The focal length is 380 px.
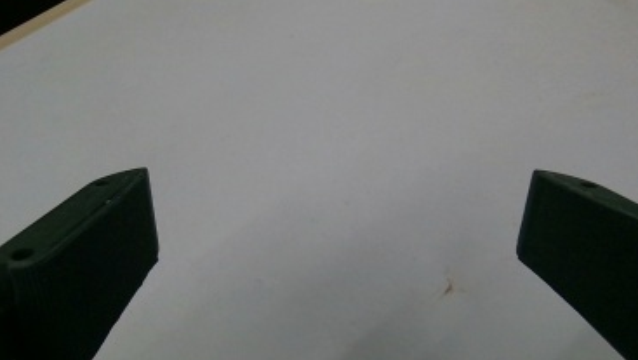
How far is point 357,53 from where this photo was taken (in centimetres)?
23.2

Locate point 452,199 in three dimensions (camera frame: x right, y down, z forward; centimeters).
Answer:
(5.8, 0.8, 16.5)

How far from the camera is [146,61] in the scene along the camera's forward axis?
0.274 m

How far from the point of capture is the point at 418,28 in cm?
23.4

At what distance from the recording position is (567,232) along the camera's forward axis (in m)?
0.084

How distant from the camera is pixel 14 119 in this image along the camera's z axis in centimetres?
27.0

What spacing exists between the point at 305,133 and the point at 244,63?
0.080 meters

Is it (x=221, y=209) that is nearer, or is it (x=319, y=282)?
(x=319, y=282)

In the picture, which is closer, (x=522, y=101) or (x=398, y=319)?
(x=398, y=319)

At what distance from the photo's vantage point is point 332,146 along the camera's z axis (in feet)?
0.637

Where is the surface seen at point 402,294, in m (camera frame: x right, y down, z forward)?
(0.032, 0.044, 0.147)

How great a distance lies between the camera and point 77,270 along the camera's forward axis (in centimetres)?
6.2

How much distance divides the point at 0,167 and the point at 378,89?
248 millimetres

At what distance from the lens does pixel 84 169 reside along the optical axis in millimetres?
223

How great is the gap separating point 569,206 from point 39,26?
17.38 inches

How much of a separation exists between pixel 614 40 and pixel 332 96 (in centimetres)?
14.8

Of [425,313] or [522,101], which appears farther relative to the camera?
[522,101]
